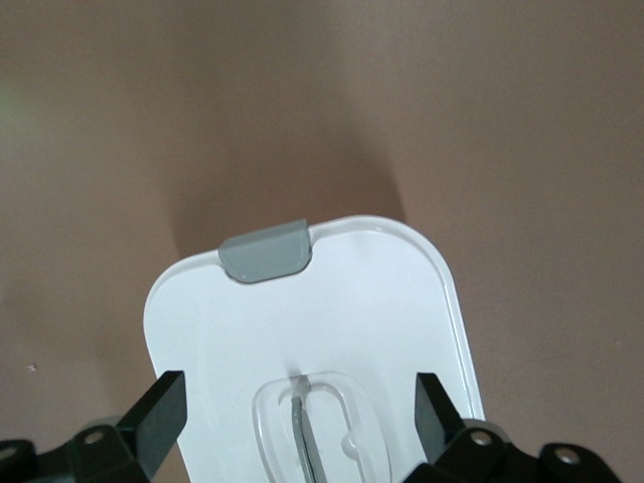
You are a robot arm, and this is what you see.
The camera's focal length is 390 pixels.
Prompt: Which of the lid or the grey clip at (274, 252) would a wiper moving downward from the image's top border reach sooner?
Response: the grey clip

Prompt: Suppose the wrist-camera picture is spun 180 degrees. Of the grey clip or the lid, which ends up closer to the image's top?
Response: the lid

